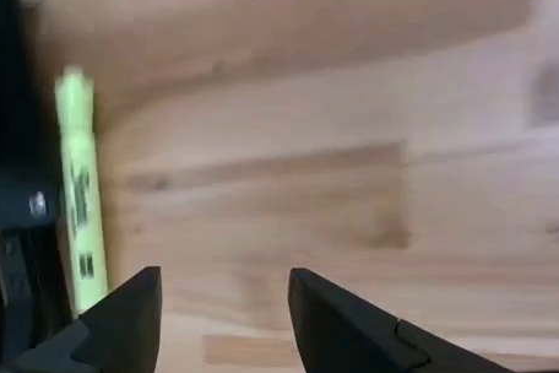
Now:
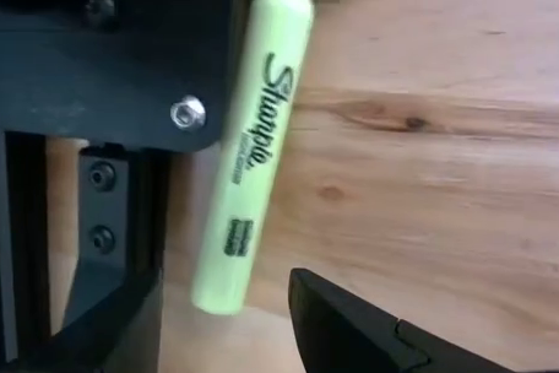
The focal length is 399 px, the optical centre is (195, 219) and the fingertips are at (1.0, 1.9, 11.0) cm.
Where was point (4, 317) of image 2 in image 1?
out of view
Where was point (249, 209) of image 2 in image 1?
[87, 251]
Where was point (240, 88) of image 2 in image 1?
[65, 187]
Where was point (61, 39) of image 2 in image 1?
out of view
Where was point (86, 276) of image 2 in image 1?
[16, 309]
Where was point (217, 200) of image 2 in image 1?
[72, 249]
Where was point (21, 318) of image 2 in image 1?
out of view
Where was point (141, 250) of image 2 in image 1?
[40, 285]
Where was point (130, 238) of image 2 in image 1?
[34, 279]
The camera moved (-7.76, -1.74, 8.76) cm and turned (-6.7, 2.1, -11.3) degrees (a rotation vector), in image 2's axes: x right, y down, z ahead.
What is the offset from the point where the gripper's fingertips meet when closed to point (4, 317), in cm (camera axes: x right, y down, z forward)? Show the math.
In image 1: out of view, so can't triangulate
Estimated depth ≈ 16.4 cm
Right of the camera = (x - centre x) * depth / focal length = (4 - 195) * 16.4 / 399 = -7.9 cm
Down from the camera = (y - centre y) * depth / focal length = (317 - 219) * 16.4 / 399 = 4.0 cm
From the fingertips = (right, down, depth) - fingertips = (-7.9, 4.0, 16.4) - (1.0, 1.9, 11.0) = (-8.9, 2.1, 5.4) cm
Between the fingers? no
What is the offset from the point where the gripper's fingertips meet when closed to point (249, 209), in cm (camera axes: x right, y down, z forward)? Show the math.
In image 1: (87, 251)
Lens distortion: small
Corrected for the turn = (87, 251) rotated by (6.7, -2.1, 11.3) degrees = (72, 181)
Shift in x = 72 - 249 = -177 px
Pixels from centre = 72 - 195 = -123 px
Depth = (focal length * move right - pixels from centre * move ahead) / shift = (399 * (-7.76) - (-123) * 8.76) / (-177) = (-3096.24 - (-1077.48)) / (-177) = -2018.76 / (-177) = 11.4 cm
Right of the camera = (x - centre x) * depth / focal length = (249 - 195) * 11.4 / 399 = 1.5 cm
Down from the camera = (y - centre y) * depth / focal length = (209 - 219) * 11.4 / 399 = -0.3 cm
From the fingertips = (right, down, depth) - fingertips = (1.5, -0.3, 11.4) - (1.0, 1.9, 11.0) = (0.5, -2.2, 0.4) cm
Between the fingers? no
